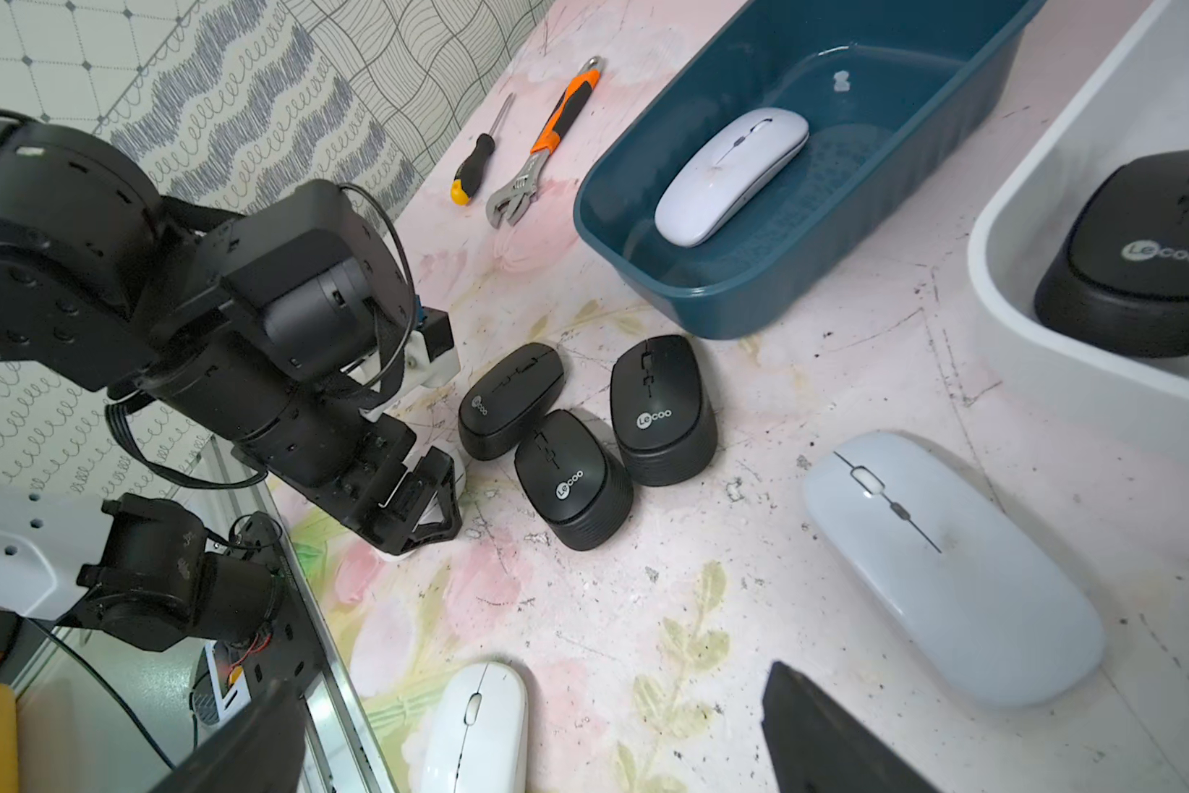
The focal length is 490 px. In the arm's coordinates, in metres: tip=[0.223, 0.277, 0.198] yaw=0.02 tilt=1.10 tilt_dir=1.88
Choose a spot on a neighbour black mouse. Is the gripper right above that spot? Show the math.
Neighbour black mouse: pixel (514, 393)
Spot straight below the gripper: (720, 731)
Error right in the picture: about -0.101 m
Error up in the picture: about 0.199 m
Picture right, in the arm's axes = (cos(yaw), sin(yaw)) = (cos(0.02), sin(0.02)) = (1.000, 0.020)
Picture up, in the arm's axes = (-sin(yaw), cos(yaw)) = (-0.020, 1.000)
Move = error right * picture right + error up * picture up = -0.101 * (1.000, 0.020) + 0.199 * (-0.020, 1.000) = (-0.105, 0.197) m
New position = tip + move = (0.223, 0.277) + (-0.105, 0.197) = (0.118, 0.474) m
Distance to move = sqrt((-0.105)^2 + 0.197^2) = 0.223 m
Lined up (within 0.02 m)? 0.223 >= 0.02, so no
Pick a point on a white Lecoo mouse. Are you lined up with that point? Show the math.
White Lecoo mouse: pixel (755, 146)
Spot straight below the gripper: (720, 731)
Error right in the picture: about 0.091 m
Error up in the picture: about 0.315 m
Picture right, in the arm's axes = (cos(yaw), sin(yaw)) = (cos(0.02), sin(0.02)) = (1.000, 0.020)
Picture up, in the arm's axes = (-sin(yaw), cos(yaw)) = (-0.020, 1.000)
Move = error right * picture right + error up * picture up = 0.091 * (1.000, 0.020) + 0.315 * (-0.020, 1.000) = (0.085, 0.317) m
New position = tip + move = (0.223, 0.277) + (0.085, 0.317) = (0.308, 0.594) m
Distance to move = sqrt(0.085^2 + 0.317^2) = 0.328 m
Lined up (within 0.02 m)? 0.328 >= 0.02, so no
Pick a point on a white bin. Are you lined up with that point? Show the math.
White bin: pixel (1102, 387)
Spot straight below the gripper: (720, 731)
Error right in the picture: about 0.163 m
Error up in the picture: about 0.098 m
Picture right, in the arm's axes = (cos(yaw), sin(yaw)) = (cos(0.02), sin(0.02)) = (1.000, 0.020)
Picture up, in the arm's axes = (-sin(yaw), cos(yaw)) = (-0.020, 1.000)
Move = error right * picture right + error up * picture up = 0.163 * (1.000, 0.020) + 0.098 * (-0.020, 1.000) = (0.161, 0.101) m
New position = tip + move = (0.223, 0.277) + (0.161, 0.101) = (0.384, 0.378) m
Distance to move = sqrt(0.161^2 + 0.101^2) = 0.190 m
Lined up (within 0.02 m)? 0.190 >= 0.02, so no
